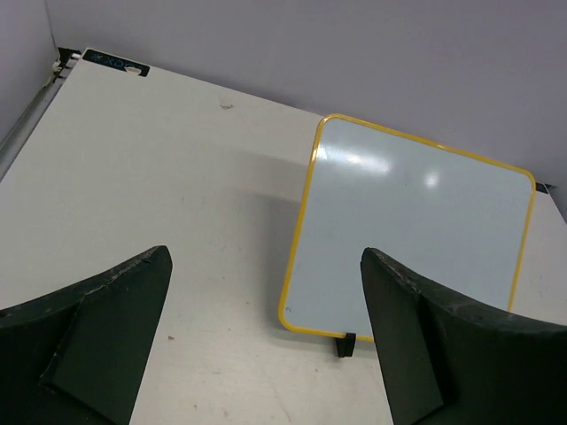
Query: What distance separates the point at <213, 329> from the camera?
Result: The point at <213, 329> appears at a camera distance of 428 millimeters.
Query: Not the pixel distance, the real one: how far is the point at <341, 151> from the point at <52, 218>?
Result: Measured point to point, the point at <341, 151> and the point at <52, 218> are 374 millimeters apart.
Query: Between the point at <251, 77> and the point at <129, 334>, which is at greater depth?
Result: Between the point at <251, 77> and the point at <129, 334>, the one lying at greater depth is the point at <251, 77>.
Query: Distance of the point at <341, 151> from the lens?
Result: From where the picture was taken, the point at <341, 151> is about 436 millimeters away.
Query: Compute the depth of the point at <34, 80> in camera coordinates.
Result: The camera sees the point at <34, 80> at a depth of 564 millimeters.
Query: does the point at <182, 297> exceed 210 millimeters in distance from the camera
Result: yep
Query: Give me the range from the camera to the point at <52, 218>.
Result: In this image, the depth of the point at <52, 218> is roughly 437 millimeters.
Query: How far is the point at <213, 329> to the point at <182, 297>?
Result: Taking depth into account, the point at <213, 329> and the point at <182, 297> are 57 millimeters apart.
